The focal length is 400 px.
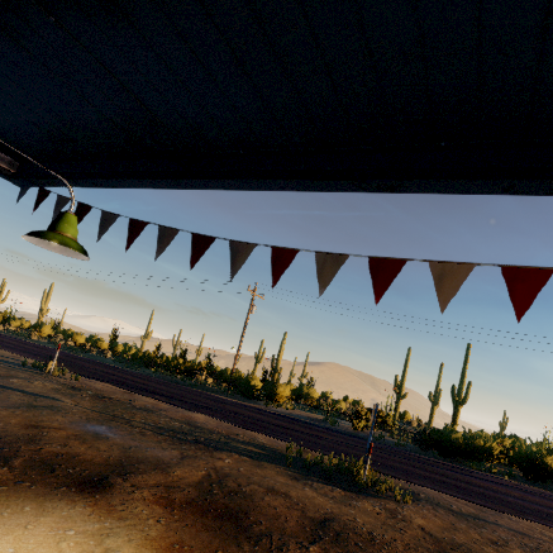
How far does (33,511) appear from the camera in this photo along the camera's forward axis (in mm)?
4152

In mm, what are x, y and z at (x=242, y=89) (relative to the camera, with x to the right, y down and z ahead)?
(-273, -1506, 3539)

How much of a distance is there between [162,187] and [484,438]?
2082 cm

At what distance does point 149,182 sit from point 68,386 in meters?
10.7

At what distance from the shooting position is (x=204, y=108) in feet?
12.9

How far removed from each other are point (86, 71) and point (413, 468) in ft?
42.8

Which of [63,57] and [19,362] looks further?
[19,362]

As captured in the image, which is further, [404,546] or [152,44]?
[404,546]

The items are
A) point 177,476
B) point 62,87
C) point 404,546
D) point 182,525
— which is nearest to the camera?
point 62,87

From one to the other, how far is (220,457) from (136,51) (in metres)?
7.23

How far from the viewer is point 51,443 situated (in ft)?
21.8

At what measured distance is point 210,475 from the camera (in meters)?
6.79

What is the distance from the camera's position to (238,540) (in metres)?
4.50

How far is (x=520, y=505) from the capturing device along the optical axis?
1007cm

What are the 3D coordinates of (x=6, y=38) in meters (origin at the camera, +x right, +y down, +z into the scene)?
(-2.30, -2.00, 3.79)

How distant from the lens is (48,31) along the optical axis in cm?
354

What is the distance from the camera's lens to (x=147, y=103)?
13.5 feet

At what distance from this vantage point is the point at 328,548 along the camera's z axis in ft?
15.8

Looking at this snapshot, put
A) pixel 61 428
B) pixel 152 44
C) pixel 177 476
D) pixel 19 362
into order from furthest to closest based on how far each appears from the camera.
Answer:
pixel 19 362
pixel 61 428
pixel 177 476
pixel 152 44

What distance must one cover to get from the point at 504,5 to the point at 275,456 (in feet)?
31.1

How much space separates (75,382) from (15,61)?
494 inches

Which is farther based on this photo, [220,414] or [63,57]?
[220,414]

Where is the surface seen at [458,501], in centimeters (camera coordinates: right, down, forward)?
(438, 543, 904)
